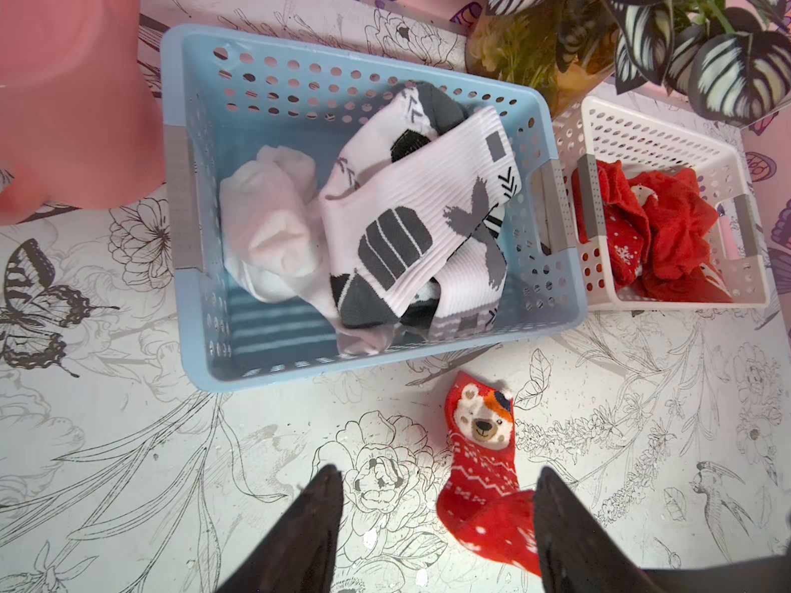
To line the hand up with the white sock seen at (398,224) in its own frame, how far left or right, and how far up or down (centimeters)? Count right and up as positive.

(-3.0, 2.0)

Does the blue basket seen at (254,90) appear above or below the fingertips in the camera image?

above

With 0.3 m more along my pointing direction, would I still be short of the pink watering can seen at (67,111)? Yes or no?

no

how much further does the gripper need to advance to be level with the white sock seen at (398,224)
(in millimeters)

177

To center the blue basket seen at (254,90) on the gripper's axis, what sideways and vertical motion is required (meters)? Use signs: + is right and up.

(-0.139, 0.102)

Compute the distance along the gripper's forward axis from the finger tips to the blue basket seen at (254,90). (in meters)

0.229

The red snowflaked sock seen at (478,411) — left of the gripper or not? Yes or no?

no

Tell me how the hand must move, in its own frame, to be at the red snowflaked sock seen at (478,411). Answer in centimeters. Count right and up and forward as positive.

(3.4, -13.4, 16.1)

